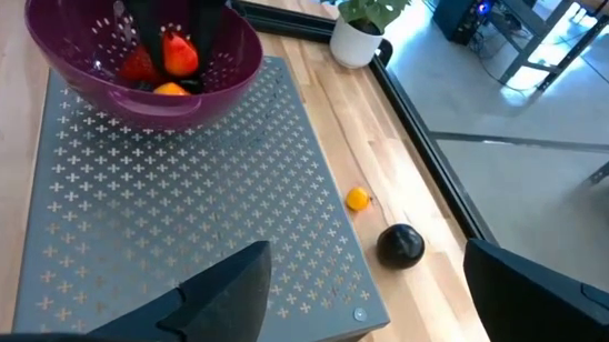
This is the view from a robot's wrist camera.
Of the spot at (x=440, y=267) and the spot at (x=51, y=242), the spot at (x=440, y=267) is lower.
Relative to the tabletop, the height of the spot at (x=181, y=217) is 133mm.
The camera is 367mm above the tabletop.
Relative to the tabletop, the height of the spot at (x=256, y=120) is 134mm.
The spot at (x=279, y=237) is 134mm above the tabletop.
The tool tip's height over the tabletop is 281mm.
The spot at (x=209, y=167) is 134mm above the tabletop.
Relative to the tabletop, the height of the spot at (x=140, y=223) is 134mm.
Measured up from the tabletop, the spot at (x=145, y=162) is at 134mm.
